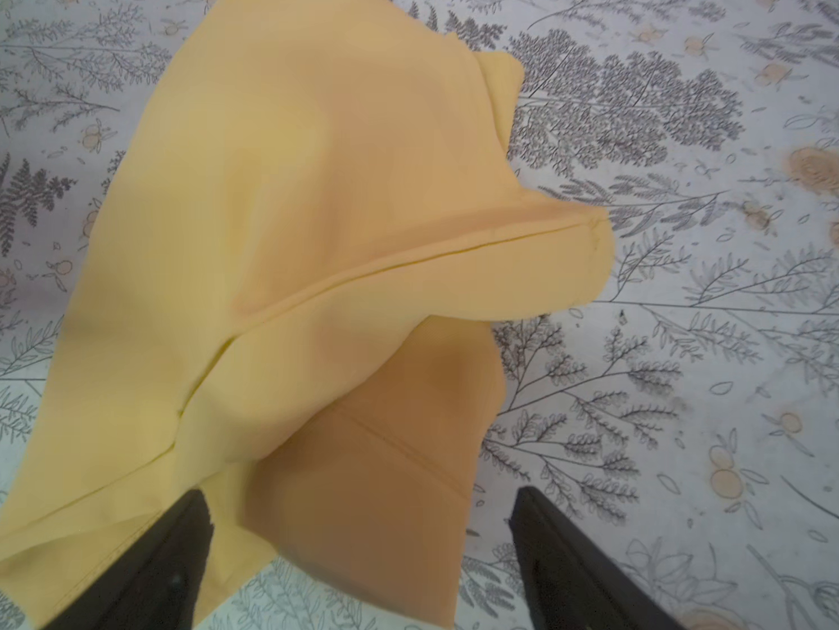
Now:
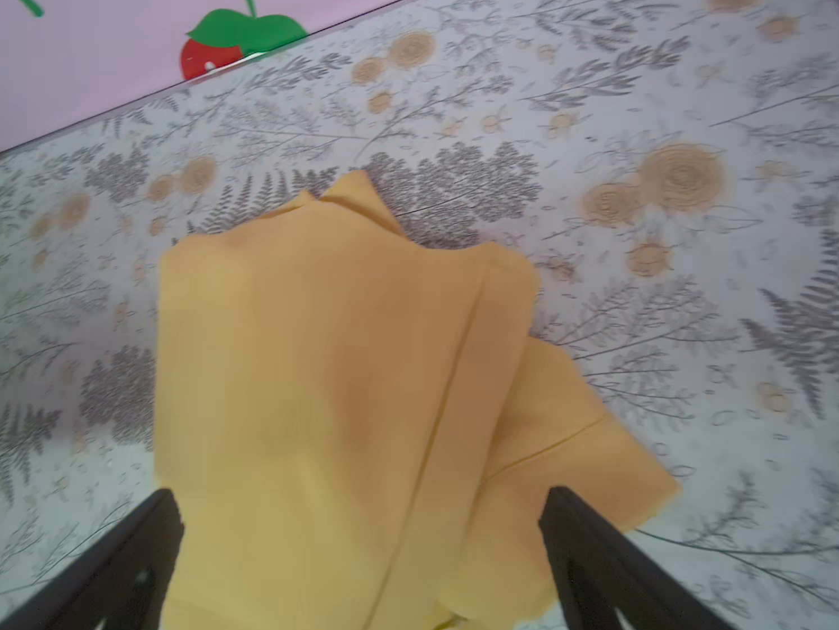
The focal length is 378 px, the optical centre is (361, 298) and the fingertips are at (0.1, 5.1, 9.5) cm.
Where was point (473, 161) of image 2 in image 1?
[670, 77]
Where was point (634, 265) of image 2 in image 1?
[837, 237]
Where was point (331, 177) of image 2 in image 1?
[496, 35]
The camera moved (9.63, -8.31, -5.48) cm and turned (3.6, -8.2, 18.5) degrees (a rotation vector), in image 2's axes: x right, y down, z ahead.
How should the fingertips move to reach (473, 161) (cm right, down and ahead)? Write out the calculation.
Same point in image 1: (670, 77)
Lens distortion: small
Corrected for the turn = (670, 77) rotated by (-3.6, 8.2, -18.5) degrees = (659, -17)
Disparity in x = 659 - 473 = 186 px
Pixels from centre = 659 - 361 = 298 px
Depth = (focal length · move right - pixels from centre · move ahead) / disparity = (378 · 9.63 - 298 · (-5.48)) / 186 = (3640.14 - (-1633.04)) / 186 = 5273.18 / 186 = 28.4 cm
Right of the camera ≈ 8.4 cm
Down from the camera ≈ -9.5 cm
Offset = (right, down, depth) - fingertips = (8.4, -9.5, 28.4) - (0.1, 5.1, 9.5) = (8.3, -14.6, 18.9) cm
Is that point where the fingertips would close? no
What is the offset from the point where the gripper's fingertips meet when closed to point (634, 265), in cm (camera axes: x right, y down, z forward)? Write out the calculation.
Same point in image 1: (837, 237)
Lens distortion: small
Corrected for the turn = (837, 237) rotated by (-3.6, 8.2, -18.5) degrees = (939, 64)
Disparity in x = 939 - 634 = 305 px
Pixels from centre = 939 - 361 = 578 px
Depth = (focal length · move right - pixels from centre · move ahead) / disparity = (378 · 9.63 - 578 · (-5.48)) / 305 = (3640.14 - (-3167.44)) / 305 = 6807.58 / 305 = 22.3 cm
Right of the camera = (x - centre x) · depth / focal length = (634 - 361) · 22.3 / 378 = 16.1 cm
Down from the camera = (y - centre y) · depth / focal length = (265 - 298) · 22.3 / 378 = -1.9 cm
Offset = (right, down, depth) - fingertips = (16.1, -1.9, 22.3) - (0.1, 5.1, 9.5) = (16.0, -7.0, 12.8) cm
Is that point where the fingertips would close? no
